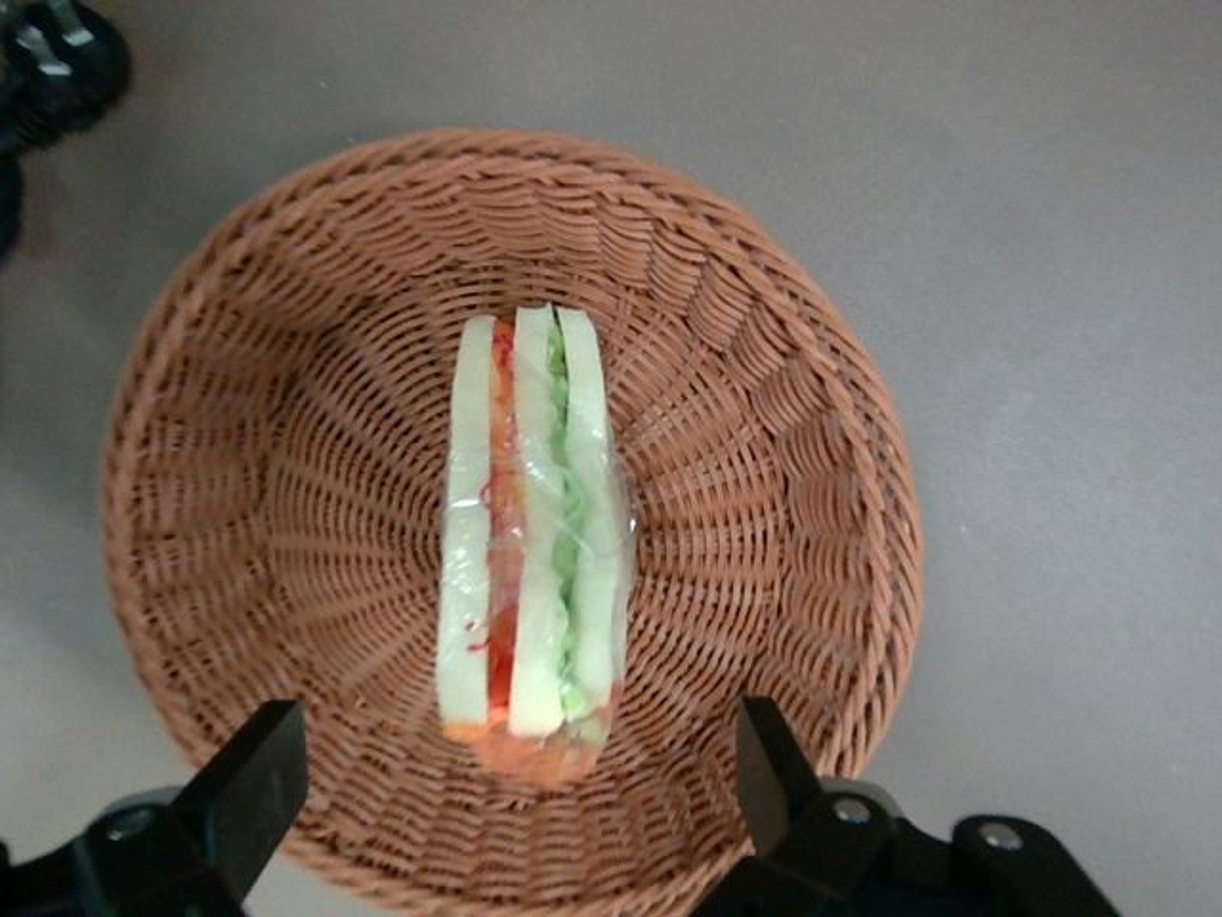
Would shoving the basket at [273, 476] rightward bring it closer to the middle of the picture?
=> yes
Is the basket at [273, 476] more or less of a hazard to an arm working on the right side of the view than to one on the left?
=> less
